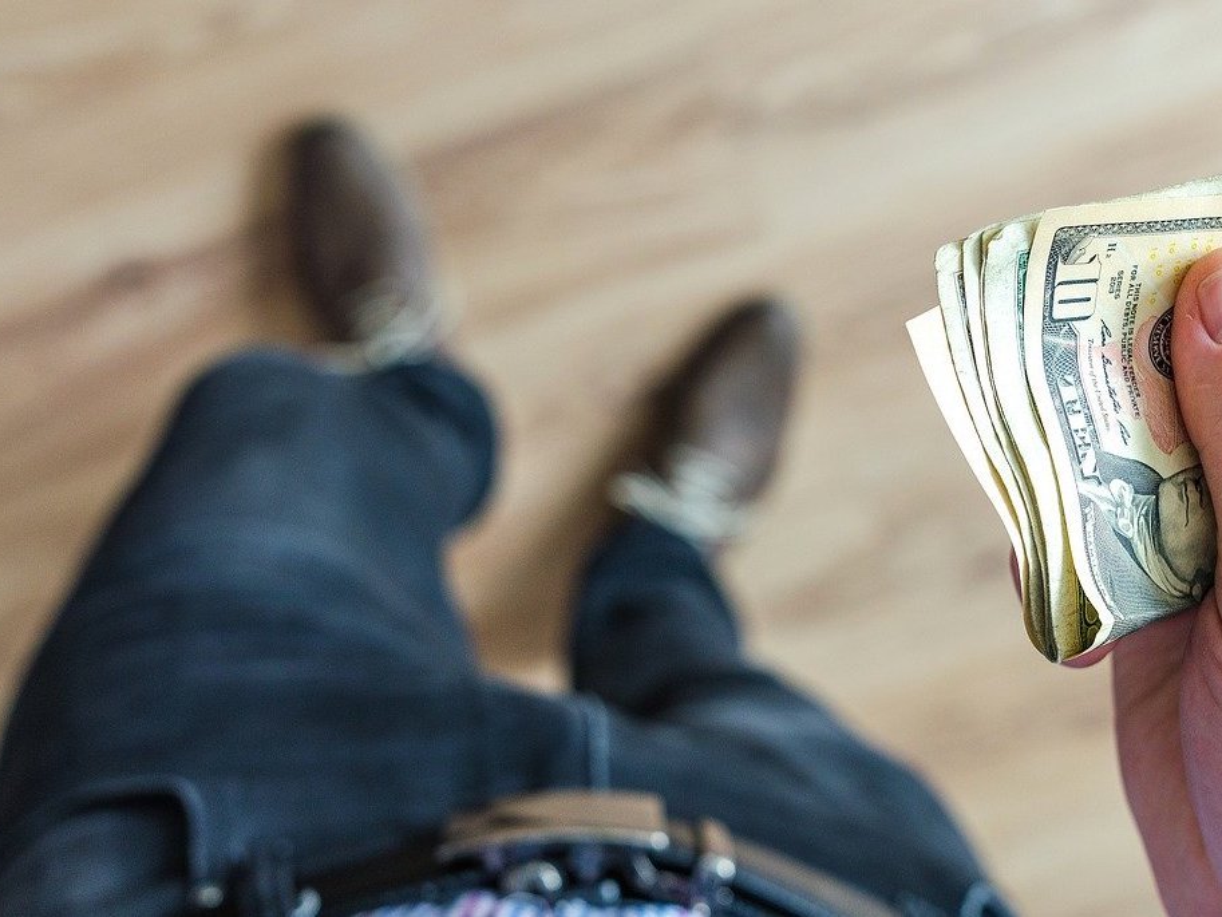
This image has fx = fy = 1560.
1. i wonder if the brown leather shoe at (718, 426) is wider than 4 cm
Yes.
